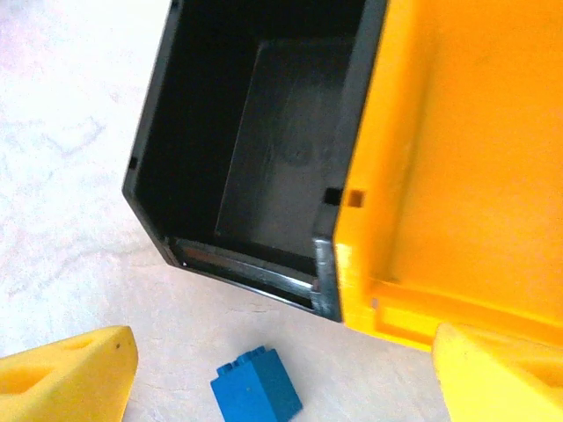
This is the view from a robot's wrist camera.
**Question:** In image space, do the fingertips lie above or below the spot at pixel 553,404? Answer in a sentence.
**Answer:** In the picture, the fingertips are above the spot at pixel 553,404.

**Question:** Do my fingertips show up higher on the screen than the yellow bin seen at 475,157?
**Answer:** No.

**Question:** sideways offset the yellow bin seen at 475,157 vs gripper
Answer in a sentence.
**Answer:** The left-right offset of the yellow bin seen at 475,157 with respect to the end effector is 0.102 m to the right.

